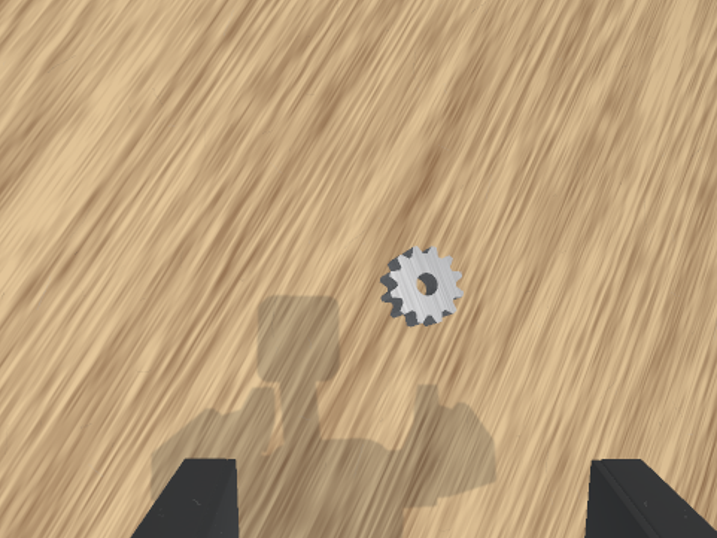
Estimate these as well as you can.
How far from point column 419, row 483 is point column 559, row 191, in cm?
Roughly 17 cm.
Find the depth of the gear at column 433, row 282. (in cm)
Roughly 30 cm.
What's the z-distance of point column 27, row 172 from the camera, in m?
Roughly 0.27 m.
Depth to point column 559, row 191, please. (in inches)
Roughly 14 in.
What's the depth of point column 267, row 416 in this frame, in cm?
Roughly 28 cm.
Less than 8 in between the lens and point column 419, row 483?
No.
